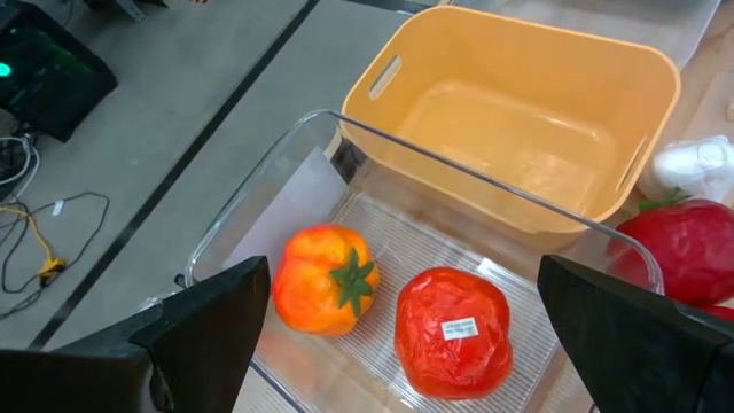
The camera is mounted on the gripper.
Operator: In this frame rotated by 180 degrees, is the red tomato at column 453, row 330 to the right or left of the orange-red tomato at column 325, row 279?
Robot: left
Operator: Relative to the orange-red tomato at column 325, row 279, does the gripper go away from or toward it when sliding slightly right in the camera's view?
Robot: away from
